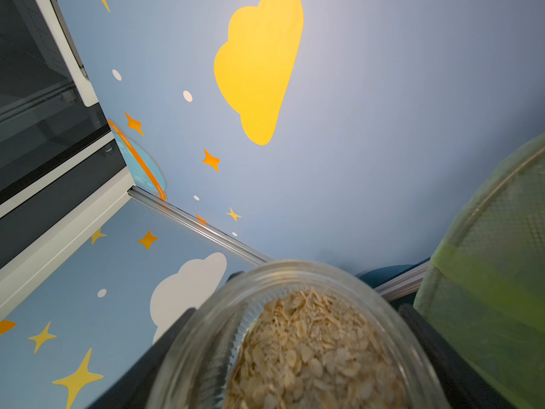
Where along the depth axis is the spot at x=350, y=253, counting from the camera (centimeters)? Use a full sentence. The depth of the spot at x=350, y=253 is 60.6 cm.
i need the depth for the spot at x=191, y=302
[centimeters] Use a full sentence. Relative to the camera, the spot at x=191, y=302 sits at a depth of 74.7 cm.
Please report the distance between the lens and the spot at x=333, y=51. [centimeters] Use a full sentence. The range from the camera to the spot at x=333, y=51 is 29.7 cm.
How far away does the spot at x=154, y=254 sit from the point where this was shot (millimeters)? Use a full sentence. The spot at x=154, y=254 has a depth from the camera of 789 mm.
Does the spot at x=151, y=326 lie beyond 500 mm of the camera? yep
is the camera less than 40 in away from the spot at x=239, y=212 yep
